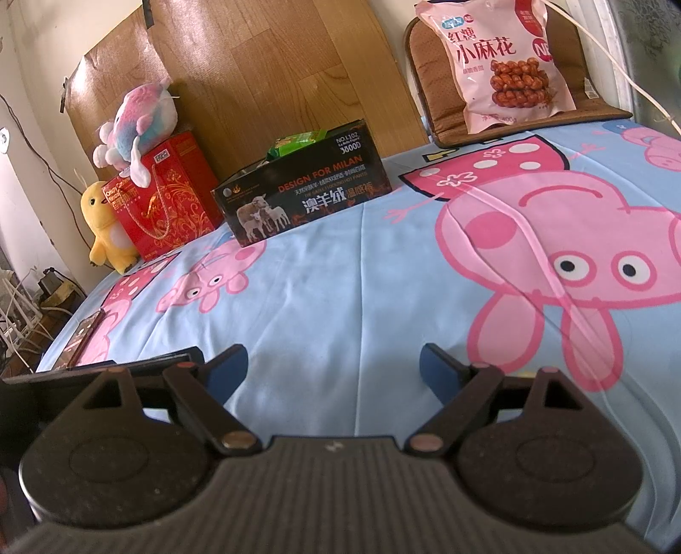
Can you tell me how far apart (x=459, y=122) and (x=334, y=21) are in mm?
280

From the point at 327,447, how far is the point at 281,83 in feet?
1.909

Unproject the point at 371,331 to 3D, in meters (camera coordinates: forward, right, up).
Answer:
(0.184, 0.022, -0.033)

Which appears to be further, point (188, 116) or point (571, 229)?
point (188, 116)

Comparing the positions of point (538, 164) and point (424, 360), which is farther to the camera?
point (538, 164)

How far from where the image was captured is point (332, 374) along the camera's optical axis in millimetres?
169

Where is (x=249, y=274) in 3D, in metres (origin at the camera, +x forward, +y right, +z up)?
(0.312, -0.085, 0.001)

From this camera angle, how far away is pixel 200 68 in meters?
0.474

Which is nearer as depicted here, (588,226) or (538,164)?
(588,226)

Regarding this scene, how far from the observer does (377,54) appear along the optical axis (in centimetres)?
44.1

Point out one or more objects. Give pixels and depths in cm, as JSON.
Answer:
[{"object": "bag", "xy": [507, 64], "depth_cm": 33.8}]

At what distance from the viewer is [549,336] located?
129 millimetres

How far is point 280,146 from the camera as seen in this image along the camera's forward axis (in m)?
0.358

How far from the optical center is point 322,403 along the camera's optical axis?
6.12 inches

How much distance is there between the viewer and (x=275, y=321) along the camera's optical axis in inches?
9.10

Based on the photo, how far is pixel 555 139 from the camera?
298 millimetres

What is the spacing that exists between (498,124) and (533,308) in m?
0.391

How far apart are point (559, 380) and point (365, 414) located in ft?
0.309
